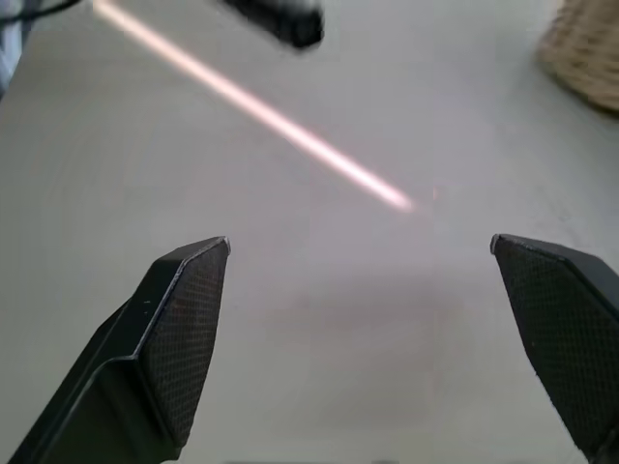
What's the camera depth reading for the spot at pixel x=596, y=375? Report lengths in centimetres.
6.4
What's the depth to the spot at pixel x=593, y=276? Report lengths in centimetres.
6.8
Give an estimate of the distance between the spot at pixel x=573, y=400 and the spot at pixel x=206, y=306. Report lengths in centimetres.
7.5
If I drew a straight line from the spot at pixel x=146, y=433 to the spot at pixel x=596, y=375, how long would it be? Report lengths in centimetres.
7.7
Say the depth of the spot at pixel x=188, y=278. Report lengths in centimetres.
7.5
Which has more distance from the camera: the spot at pixel x=146, y=433 or the spot at pixel x=206, y=306?
spot at pixel x=206, y=306
Is distance camera to the spot at pixel x=573, y=400 smaller than 10cm? Yes or no?
yes
Find the distance between the spot at pixel x=596, y=336 and the camera. Report lengths in centimetres.
6.4
